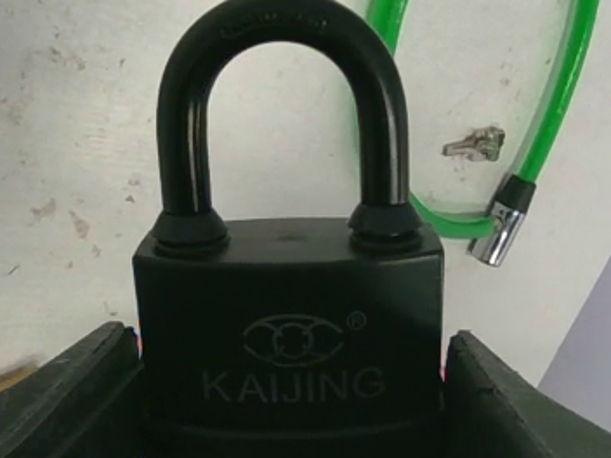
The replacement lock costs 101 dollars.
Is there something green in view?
Yes, a green cable.
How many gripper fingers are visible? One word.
Two
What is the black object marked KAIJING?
A padlock.
From this vantage point, how far off is point 459,47 (centimeters)?
37.4 cm
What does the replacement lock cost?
The replacement lock costs 101 dollars.
What's the distance from my viewpoint to the black padlock at 290,368 (centimeters)?
12.5 cm
How far does the camera sit from point 587,330 (centimeters)?
77.4 cm
camera to point 521,139 distance pls
Measure in centimeters.
46.7 cm
